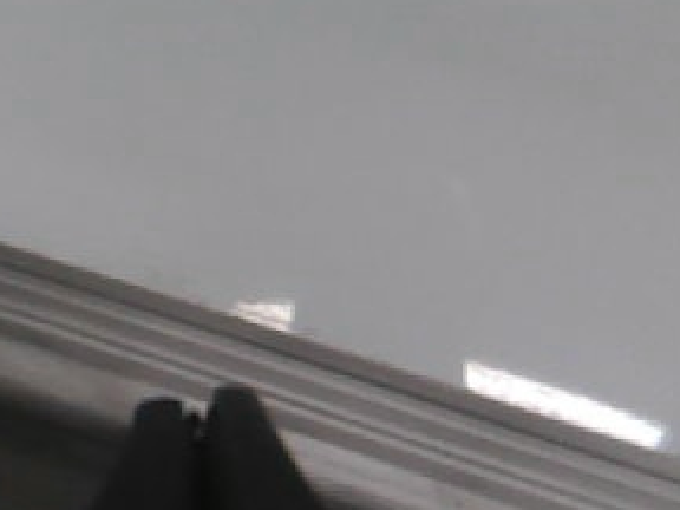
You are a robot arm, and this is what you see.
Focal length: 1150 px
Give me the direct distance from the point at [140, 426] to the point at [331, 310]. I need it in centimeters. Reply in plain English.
Straight line: 7.1 cm.
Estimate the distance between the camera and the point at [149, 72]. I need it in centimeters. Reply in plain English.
Close to 18.4 cm.
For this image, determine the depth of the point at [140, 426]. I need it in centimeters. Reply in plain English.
I'd estimate 10.5 cm.
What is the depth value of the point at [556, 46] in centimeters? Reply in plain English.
The depth is 20.3 cm.
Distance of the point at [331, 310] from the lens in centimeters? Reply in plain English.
Somewhere near 17.3 cm.
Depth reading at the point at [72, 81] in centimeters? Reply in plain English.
It's roughly 18.0 cm from the lens.
